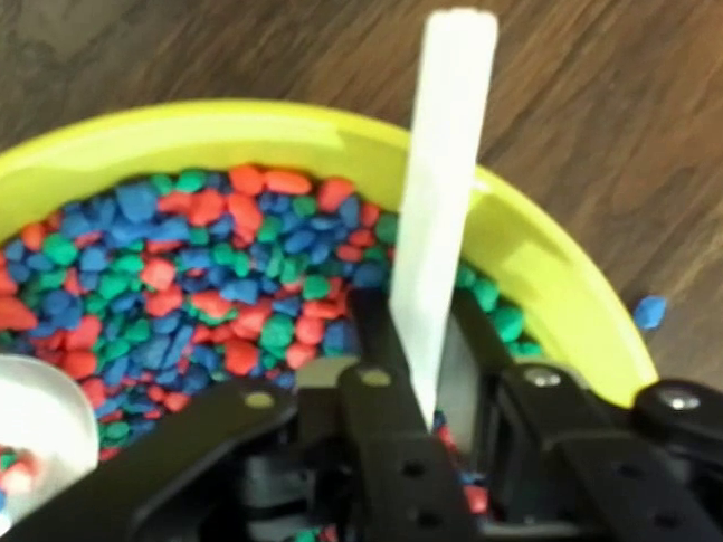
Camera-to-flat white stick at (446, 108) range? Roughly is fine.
14 cm
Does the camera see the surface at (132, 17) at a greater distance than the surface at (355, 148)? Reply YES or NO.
YES
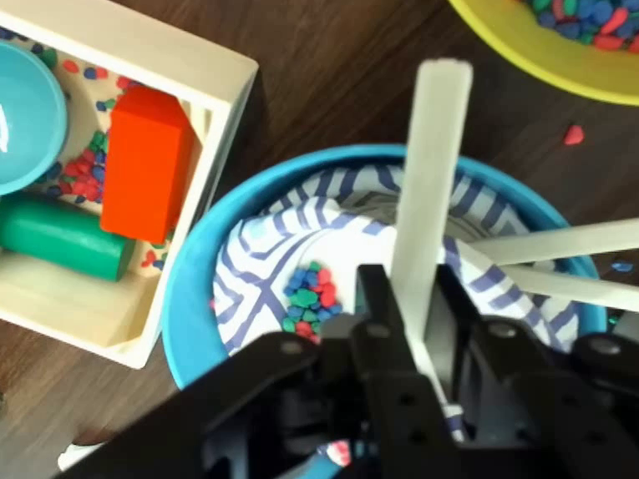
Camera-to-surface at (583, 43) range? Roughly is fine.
21 cm
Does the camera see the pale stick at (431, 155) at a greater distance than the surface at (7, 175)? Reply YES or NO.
NO
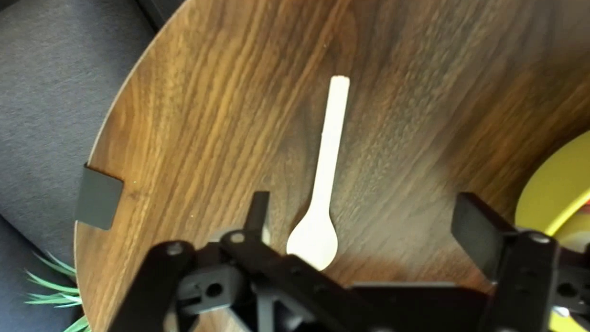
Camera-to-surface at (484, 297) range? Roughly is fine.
9 cm
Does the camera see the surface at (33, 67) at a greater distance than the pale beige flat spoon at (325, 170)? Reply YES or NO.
YES
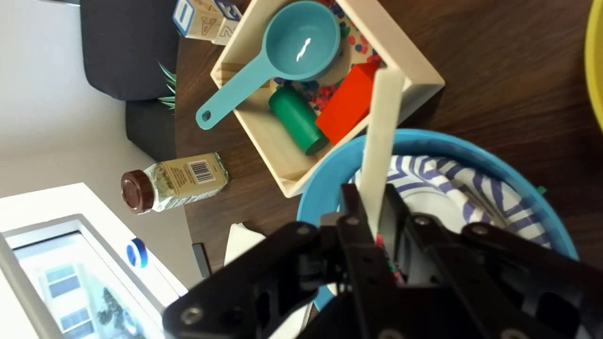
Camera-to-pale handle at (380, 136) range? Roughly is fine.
15 cm
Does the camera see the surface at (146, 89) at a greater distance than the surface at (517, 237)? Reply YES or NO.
YES
